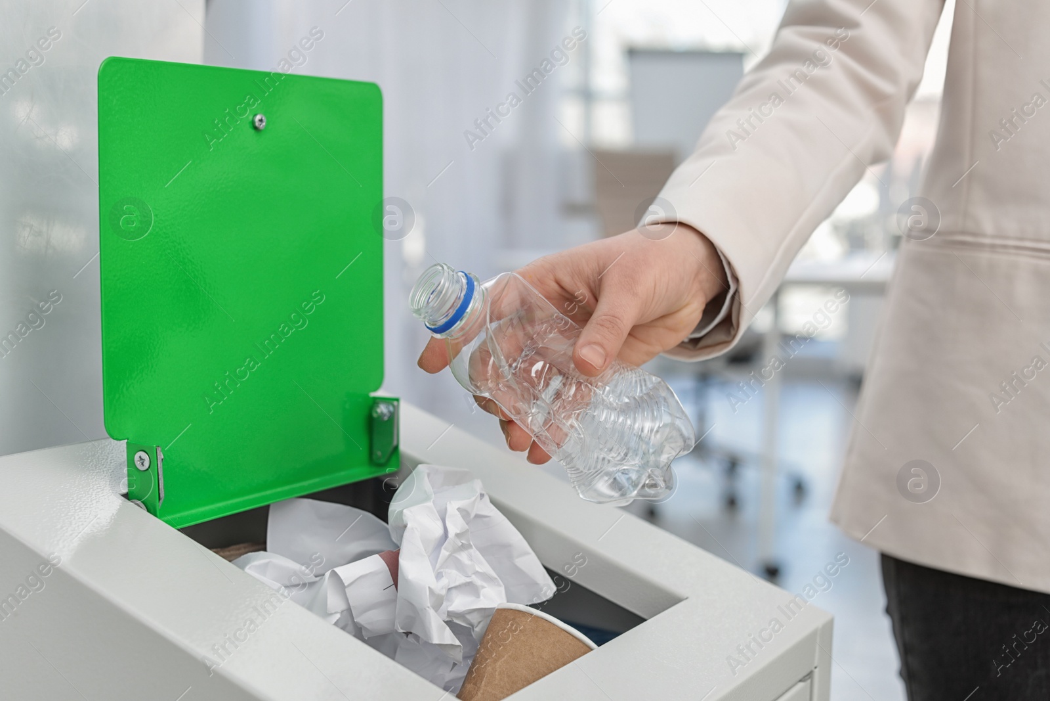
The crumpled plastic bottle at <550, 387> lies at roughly 0.749 metres from the camera.
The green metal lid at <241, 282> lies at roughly 0.705 metres from the camera.
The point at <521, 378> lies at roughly 0.740 metres from the camera.
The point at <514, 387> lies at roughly 0.745 metres from the camera.
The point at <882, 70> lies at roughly 0.717 metres from the camera.
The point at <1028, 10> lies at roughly 0.692 metres from the camera.
